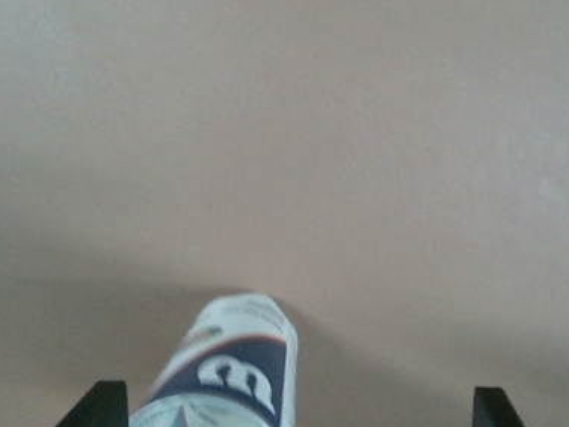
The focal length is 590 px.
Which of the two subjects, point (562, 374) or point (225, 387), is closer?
point (225, 387)

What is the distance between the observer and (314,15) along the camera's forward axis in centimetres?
41.5

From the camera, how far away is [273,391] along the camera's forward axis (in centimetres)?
27.6

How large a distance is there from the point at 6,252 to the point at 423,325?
30.7 cm

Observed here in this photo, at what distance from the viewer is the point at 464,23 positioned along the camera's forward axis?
1.350 ft

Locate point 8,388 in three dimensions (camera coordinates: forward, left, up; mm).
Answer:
(446, 200, -127)

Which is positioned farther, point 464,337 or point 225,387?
point 464,337

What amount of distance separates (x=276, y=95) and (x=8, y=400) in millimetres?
296

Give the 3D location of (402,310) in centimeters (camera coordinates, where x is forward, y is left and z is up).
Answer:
(43.2, -8.8, -7.2)

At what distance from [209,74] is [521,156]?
9.29 inches

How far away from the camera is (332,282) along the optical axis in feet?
1.418

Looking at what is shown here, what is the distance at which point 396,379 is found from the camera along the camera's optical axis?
437 millimetres

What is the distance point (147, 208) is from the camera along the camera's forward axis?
0.432 meters

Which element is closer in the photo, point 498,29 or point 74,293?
point 498,29

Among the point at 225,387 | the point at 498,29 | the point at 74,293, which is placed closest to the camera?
the point at 225,387

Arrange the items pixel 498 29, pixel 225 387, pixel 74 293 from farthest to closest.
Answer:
pixel 74 293 → pixel 498 29 → pixel 225 387

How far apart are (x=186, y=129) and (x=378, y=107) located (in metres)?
0.139

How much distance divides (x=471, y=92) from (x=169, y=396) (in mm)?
296

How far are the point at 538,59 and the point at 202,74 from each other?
0.245 metres

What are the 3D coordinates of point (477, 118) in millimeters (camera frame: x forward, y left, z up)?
(418, -142, 70)

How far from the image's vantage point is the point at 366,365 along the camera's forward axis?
43.7cm

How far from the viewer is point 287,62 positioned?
1.375ft

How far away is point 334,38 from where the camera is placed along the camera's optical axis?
416 millimetres
